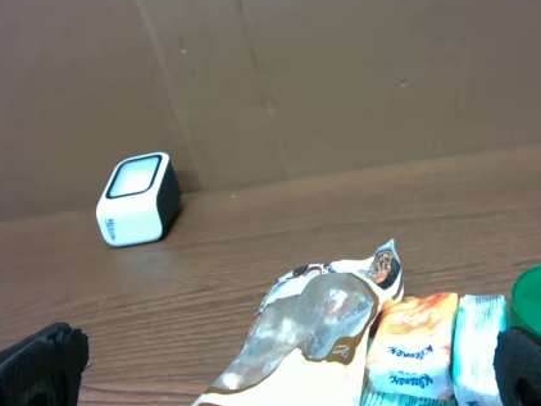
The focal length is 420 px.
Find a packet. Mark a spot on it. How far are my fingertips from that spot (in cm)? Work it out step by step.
Where the fingertips would meet: at (296, 346), depth: about 9.5 cm
Packet: at (408, 357), depth: about 24.6 cm
Forward = object depth - fingertip depth = 24.6 - 9.5 = 15.1 cm
Right of the fingertips: about 6.6 cm
Down from the fingertips: about 6.3 cm
Total distance = sqrt(forward^2 + right^2 + down^2) = sqrt(15.1^2 + 6.6^2 + 6.3^2) = 17.6 cm
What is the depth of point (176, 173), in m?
0.694
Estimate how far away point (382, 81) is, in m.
0.571
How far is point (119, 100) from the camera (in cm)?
65.2
